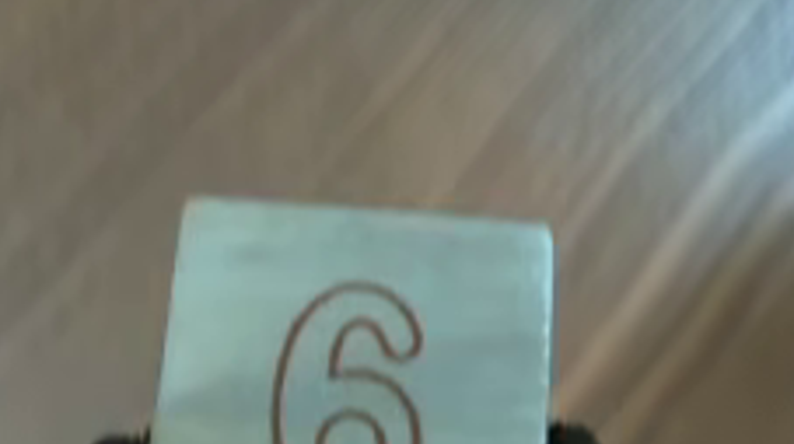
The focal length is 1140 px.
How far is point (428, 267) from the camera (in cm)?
9.4
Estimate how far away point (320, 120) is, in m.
0.34
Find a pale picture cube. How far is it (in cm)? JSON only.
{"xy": [348, 438], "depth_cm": 9.0}
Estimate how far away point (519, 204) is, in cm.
35.4
